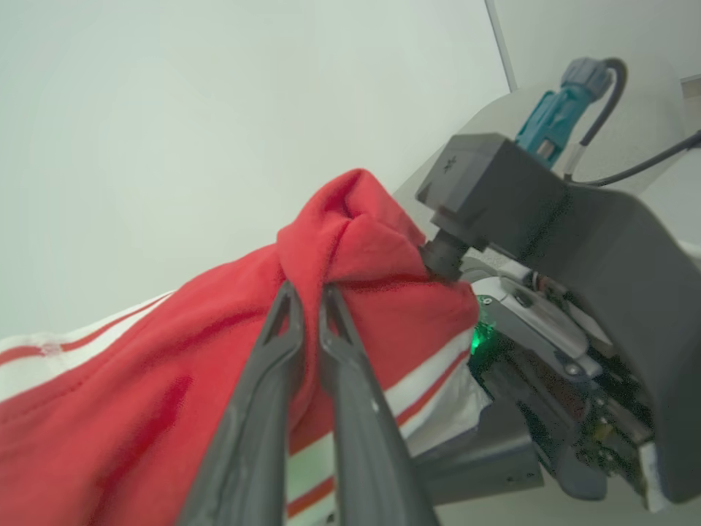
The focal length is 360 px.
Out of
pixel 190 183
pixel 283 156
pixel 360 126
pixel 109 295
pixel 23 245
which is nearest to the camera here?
pixel 23 245

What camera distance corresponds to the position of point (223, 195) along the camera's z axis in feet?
2.120

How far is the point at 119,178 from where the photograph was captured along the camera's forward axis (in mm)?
512

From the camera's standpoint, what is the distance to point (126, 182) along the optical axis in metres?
0.520

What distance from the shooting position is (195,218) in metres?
0.602

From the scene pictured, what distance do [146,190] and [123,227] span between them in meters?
0.074

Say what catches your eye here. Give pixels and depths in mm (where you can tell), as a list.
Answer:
- pale wall (56, 145): 450 mm
- clothing (150, 409)

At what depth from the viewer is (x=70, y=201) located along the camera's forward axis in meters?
0.460

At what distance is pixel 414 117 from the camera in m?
1.031

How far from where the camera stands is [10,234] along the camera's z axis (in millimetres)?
404

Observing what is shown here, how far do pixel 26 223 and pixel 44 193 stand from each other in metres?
0.048

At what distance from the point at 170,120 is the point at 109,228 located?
0.216 m

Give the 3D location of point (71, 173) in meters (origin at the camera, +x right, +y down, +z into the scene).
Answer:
(-0.403, -0.132, 0.463)

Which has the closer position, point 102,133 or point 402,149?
point 102,133

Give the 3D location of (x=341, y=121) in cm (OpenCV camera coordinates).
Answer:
(-2.2, -32.8, 83.8)

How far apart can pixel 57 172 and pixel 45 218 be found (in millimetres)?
70

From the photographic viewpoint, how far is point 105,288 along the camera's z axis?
1.589 ft

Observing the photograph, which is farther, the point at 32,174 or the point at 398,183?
the point at 398,183
